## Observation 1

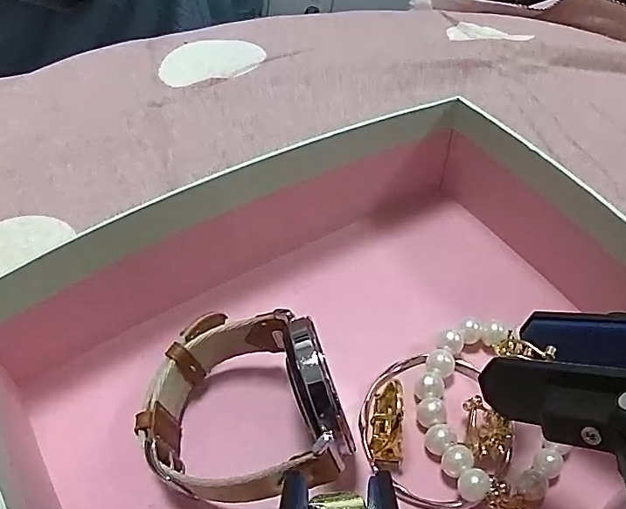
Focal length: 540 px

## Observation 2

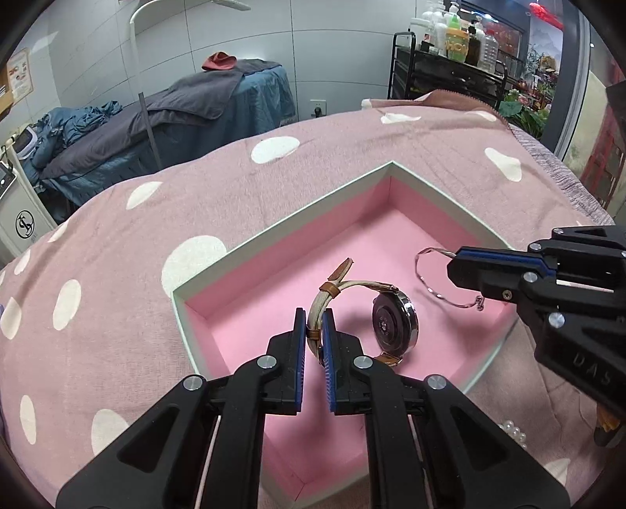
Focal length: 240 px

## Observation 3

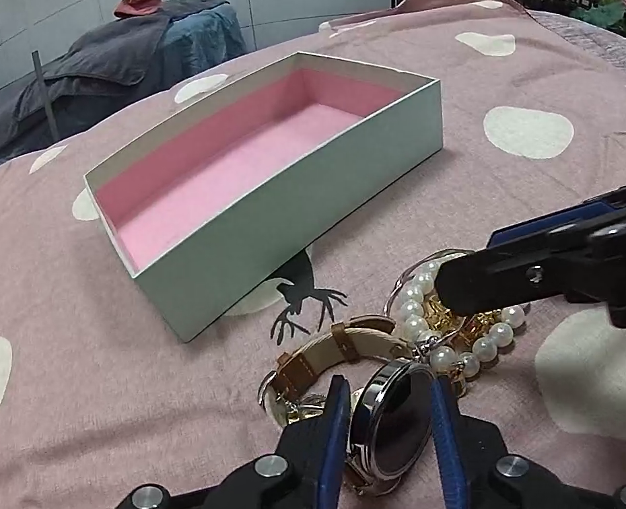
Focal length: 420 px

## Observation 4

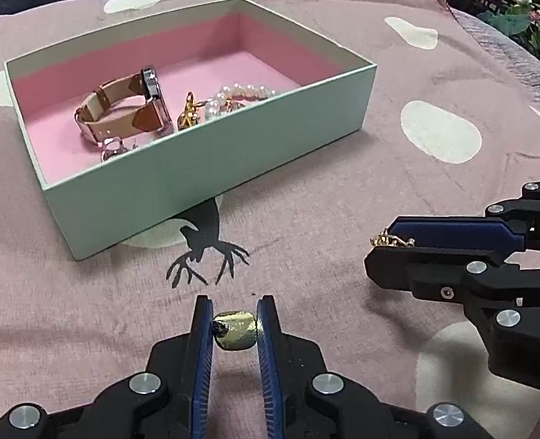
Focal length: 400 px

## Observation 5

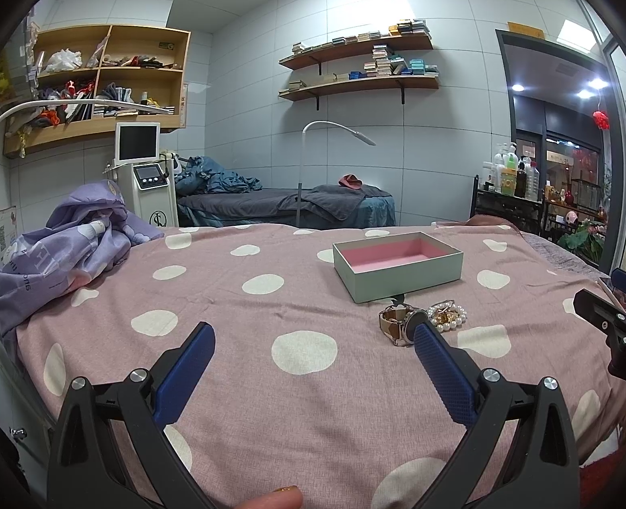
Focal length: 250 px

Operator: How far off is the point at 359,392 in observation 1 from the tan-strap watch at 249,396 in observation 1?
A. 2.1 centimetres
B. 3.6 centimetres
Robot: B
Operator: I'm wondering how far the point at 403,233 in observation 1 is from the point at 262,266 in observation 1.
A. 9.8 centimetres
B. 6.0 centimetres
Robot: B
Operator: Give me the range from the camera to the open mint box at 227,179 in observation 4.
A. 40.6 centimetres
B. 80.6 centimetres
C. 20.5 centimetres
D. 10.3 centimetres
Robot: C
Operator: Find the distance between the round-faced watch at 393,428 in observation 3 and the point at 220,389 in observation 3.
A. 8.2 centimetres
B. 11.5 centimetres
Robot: A
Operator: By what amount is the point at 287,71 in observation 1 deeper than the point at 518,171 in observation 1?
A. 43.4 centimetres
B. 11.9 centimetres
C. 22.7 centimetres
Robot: B
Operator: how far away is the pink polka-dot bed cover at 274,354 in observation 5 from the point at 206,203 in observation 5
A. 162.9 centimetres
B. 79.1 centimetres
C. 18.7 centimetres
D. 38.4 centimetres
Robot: A
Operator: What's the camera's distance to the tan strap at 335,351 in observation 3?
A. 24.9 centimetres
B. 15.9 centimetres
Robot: B
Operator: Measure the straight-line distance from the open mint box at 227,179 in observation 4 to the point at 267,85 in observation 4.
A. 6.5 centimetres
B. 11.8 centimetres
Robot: B
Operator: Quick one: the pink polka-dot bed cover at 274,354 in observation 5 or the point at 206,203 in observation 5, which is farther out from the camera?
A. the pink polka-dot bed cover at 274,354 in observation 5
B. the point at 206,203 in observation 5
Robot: B
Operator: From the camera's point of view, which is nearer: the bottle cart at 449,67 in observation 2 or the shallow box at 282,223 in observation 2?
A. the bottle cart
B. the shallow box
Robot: B
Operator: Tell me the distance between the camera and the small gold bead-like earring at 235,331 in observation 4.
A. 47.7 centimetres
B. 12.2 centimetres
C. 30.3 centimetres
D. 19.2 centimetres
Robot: B
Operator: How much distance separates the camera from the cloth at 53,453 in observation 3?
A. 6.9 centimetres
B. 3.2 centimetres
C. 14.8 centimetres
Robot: C
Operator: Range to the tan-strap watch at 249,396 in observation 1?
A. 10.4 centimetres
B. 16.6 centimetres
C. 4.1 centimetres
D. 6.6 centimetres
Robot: B
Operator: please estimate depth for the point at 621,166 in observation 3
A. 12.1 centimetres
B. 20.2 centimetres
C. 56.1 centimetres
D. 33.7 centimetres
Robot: B
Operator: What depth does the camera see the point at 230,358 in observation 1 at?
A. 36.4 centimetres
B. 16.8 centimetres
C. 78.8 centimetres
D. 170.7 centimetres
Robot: B
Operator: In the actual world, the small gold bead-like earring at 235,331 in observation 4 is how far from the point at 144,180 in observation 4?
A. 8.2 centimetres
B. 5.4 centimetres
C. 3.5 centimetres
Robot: A
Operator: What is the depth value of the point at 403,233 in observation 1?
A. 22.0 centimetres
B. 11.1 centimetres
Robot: A
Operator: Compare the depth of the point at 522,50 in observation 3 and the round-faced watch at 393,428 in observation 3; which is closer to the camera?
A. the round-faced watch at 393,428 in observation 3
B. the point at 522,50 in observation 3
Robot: A
